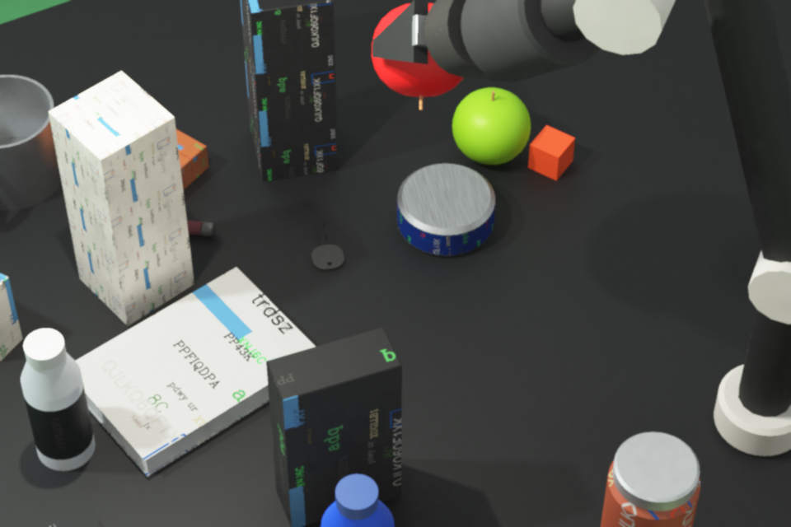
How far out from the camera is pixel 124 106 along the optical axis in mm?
1512

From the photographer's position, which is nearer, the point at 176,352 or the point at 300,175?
the point at 176,352

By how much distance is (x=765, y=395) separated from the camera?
59.19 inches

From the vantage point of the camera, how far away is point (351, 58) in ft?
6.046

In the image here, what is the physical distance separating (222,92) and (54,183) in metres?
0.189

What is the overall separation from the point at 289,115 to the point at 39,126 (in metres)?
0.240

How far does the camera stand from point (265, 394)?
1570mm

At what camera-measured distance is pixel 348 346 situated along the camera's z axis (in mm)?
1402

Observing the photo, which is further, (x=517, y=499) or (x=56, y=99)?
(x=56, y=99)

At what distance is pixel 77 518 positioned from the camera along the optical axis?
59.08 inches

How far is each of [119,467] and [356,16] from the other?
0.561 m

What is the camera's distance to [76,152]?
150.8 cm

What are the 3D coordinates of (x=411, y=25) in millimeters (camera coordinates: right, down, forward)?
(11, -163, 1326)

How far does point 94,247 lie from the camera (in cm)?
159.0

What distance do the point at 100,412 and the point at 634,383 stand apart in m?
0.434

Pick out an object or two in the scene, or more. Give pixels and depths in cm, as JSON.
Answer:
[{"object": "book", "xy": [188, 370], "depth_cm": 156.9}, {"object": "jar", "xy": [652, 483], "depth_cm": 137.3}]

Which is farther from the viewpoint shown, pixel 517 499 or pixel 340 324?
pixel 340 324

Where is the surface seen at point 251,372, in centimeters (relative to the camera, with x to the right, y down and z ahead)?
(-11.6, 8.8, 156.8)
